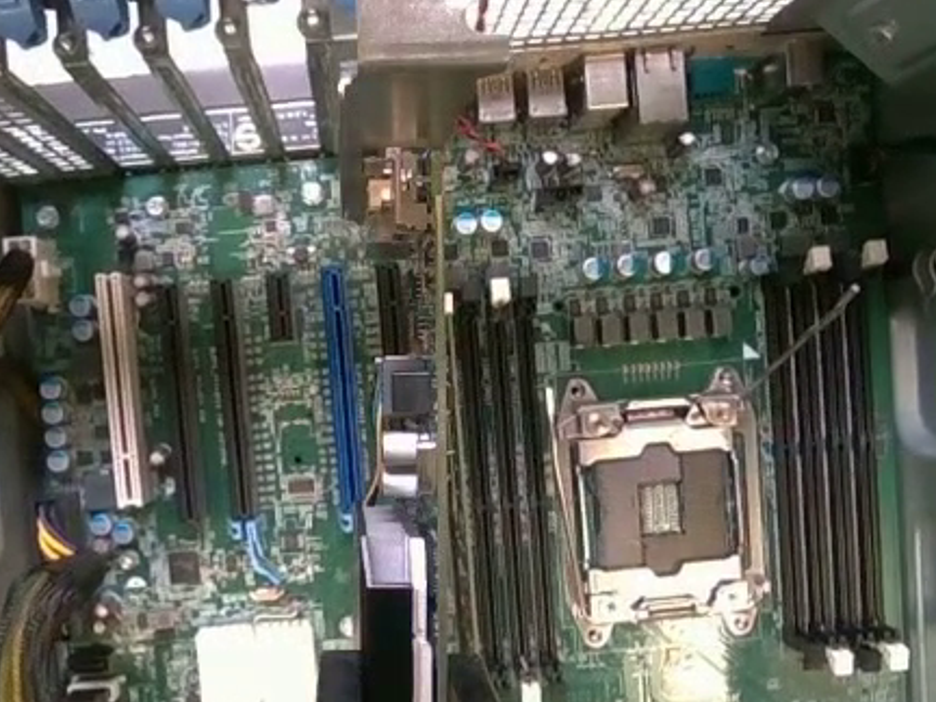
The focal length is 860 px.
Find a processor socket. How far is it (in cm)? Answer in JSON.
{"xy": [659, 492], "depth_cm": 32.1}
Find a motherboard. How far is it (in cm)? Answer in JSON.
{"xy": [679, 549], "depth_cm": 32.1}
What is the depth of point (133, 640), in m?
0.328
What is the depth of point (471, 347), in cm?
31.6
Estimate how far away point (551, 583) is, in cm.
32.2
